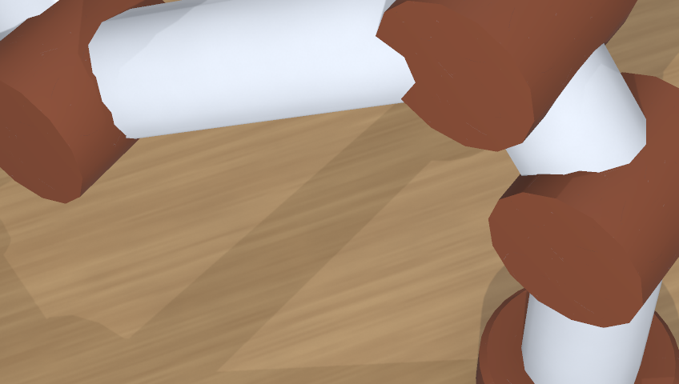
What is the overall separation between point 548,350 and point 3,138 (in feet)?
0.972

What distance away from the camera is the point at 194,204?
1050mm

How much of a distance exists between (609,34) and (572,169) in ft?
0.208

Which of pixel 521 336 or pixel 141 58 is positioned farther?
pixel 521 336

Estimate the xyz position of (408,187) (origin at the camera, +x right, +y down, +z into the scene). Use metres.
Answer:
(0.042, -0.003, 1.058)

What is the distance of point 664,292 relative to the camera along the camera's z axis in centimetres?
101.1

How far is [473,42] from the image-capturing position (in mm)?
744

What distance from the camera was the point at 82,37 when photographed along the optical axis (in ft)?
2.775

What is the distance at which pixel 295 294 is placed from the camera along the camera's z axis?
1010mm

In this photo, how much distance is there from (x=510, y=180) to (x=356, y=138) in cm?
9.9

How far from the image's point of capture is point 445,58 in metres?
0.763

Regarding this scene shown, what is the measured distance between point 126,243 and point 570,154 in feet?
1.111

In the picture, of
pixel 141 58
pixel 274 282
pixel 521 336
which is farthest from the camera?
pixel 274 282

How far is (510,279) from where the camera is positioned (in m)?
1.017

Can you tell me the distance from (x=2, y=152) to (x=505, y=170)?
32.9cm

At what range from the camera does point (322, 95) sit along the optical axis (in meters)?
0.807

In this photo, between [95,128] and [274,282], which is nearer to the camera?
[95,128]

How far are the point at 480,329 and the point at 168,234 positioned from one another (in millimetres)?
194

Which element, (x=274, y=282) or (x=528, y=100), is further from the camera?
(x=274, y=282)

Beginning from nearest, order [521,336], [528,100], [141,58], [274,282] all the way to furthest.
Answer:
[528,100], [141,58], [521,336], [274,282]

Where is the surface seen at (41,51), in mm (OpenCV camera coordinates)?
(-143, -68, 840)

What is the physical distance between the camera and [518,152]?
80.1cm

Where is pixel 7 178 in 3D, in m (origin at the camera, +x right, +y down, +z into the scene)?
(-0.202, -0.008, 1.062)
